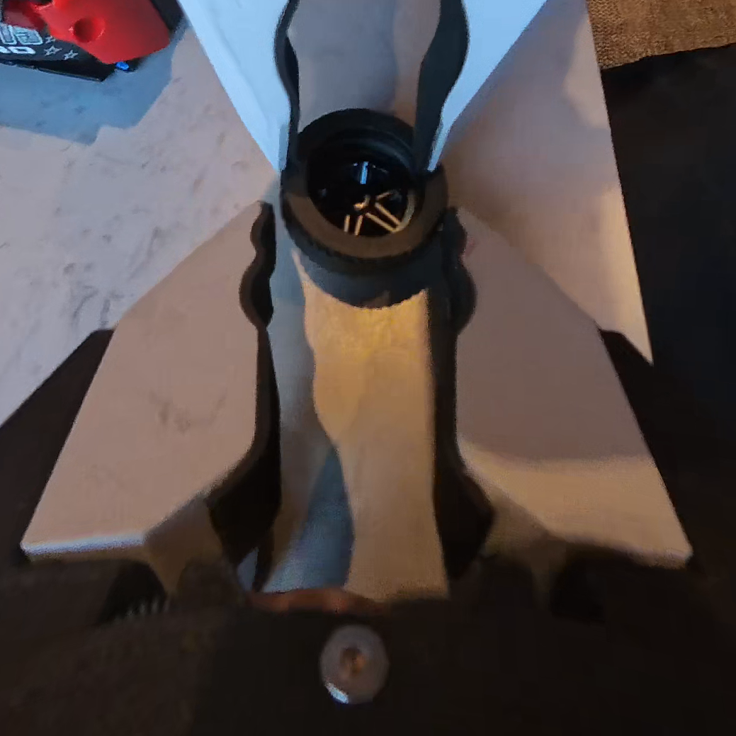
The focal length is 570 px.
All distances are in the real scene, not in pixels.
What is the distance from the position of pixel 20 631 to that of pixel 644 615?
0.201 feet

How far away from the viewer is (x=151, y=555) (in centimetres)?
6.7

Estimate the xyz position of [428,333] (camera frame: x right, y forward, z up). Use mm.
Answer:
(16, 155, 11)

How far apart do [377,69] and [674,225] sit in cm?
16.4

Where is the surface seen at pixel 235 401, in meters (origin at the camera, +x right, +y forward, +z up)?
(-0.019, 0.082, -0.004)

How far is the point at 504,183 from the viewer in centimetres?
15.7

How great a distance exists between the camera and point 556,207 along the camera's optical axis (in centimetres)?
15.5

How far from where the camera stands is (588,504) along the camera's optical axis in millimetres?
71

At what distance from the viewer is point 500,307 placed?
3.86 inches

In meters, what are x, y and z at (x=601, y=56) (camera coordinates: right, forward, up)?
(0.379, 0.853, 0.509)

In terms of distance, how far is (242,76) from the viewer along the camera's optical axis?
0.10 meters

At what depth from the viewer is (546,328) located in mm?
94

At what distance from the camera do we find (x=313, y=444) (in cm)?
15.5

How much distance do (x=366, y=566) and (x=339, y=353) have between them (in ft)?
0.17

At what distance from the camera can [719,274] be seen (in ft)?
0.82
